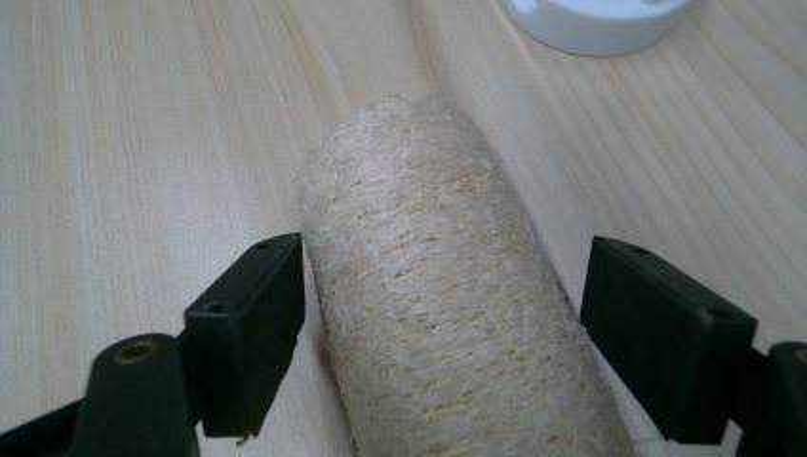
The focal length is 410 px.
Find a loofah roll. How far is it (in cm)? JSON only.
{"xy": [469, 377], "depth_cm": 6.2}
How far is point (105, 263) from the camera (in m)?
0.120
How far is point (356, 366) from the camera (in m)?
0.072
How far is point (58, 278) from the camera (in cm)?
11.9
